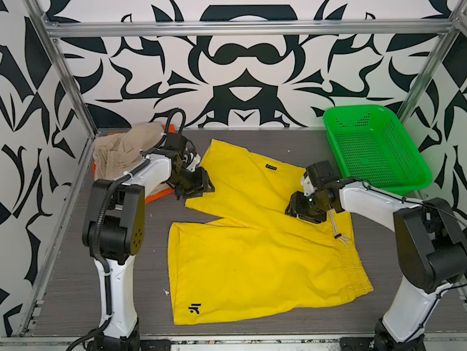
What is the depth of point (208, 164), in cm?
113.7
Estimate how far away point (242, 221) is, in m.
0.975
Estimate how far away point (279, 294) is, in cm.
83.7
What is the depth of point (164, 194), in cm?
101.2
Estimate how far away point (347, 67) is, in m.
1.093
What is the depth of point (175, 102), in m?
1.187
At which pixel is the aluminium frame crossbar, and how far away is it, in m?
(181, 27), 0.964 m
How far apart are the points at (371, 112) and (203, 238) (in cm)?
78.2
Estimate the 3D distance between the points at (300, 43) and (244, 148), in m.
0.400
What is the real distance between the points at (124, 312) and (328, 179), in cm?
54.2
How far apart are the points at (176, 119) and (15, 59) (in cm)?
54.9
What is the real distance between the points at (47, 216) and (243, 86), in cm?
77.2
